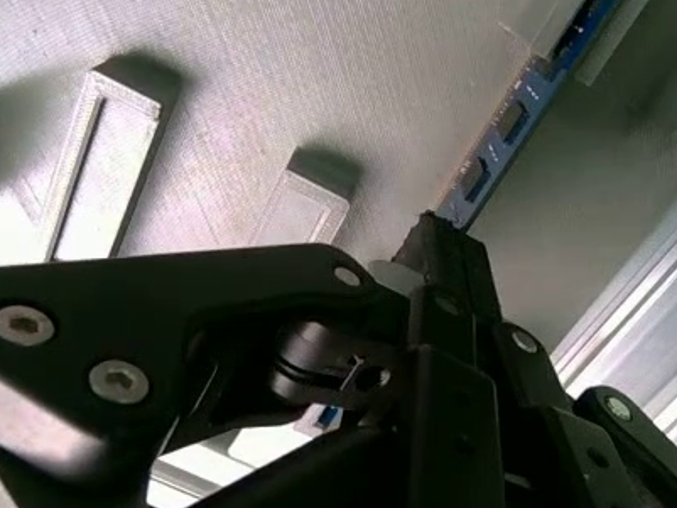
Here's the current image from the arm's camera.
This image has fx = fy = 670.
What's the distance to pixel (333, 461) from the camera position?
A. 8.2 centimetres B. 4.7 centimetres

A. 8.2 centimetres

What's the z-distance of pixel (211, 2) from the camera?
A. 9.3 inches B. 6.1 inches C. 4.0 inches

B. 6.1 inches

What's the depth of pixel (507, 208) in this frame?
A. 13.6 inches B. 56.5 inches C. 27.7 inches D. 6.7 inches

D. 6.7 inches

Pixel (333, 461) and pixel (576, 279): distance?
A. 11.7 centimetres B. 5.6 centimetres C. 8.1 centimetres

A. 11.7 centimetres

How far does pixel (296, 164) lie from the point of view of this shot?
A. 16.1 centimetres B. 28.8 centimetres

A. 16.1 centimetres

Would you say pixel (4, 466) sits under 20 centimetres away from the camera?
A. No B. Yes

B. Yes

